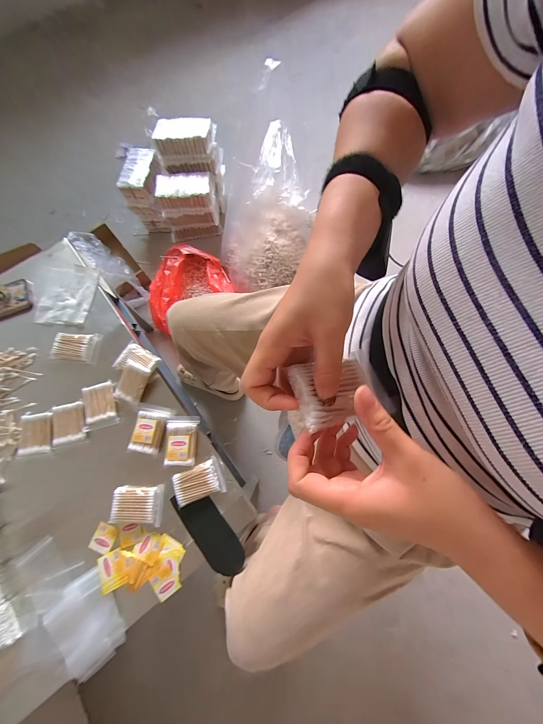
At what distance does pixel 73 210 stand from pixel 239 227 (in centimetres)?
84.5

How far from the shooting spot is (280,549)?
401 mm

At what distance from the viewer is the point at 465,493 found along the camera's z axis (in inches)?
6.44

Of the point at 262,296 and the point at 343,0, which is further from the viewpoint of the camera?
the point at 343,0

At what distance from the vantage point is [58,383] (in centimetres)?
52.1

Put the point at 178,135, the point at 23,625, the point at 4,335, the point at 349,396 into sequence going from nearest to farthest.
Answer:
the point at 349,396 < the point at 23,625 < the point at 4,335 < the point at 178,135

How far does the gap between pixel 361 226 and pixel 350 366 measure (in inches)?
4.70

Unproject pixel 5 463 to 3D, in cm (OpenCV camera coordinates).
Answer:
(-49.6, 18.9, 48.2)

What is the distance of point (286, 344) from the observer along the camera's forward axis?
0.655 ft

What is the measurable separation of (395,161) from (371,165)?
0.028 m

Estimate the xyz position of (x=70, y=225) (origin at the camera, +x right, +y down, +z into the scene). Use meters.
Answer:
(-0.952, -0.646, 1.223)

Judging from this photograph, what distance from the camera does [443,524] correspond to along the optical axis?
159 millimetres

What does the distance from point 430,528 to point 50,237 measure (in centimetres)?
178.0

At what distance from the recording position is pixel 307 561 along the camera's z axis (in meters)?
0.368

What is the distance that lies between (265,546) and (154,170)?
1.295m

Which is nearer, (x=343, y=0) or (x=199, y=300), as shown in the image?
(x=199, y=300)

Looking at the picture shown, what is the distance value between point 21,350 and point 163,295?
0.483 meters

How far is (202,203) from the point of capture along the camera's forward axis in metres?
0.981

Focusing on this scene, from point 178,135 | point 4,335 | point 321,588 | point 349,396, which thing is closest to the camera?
point 349,396

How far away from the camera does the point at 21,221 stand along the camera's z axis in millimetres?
1332

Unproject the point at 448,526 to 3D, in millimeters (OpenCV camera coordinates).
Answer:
(109, 101, 159)

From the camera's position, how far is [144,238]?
115.9cm
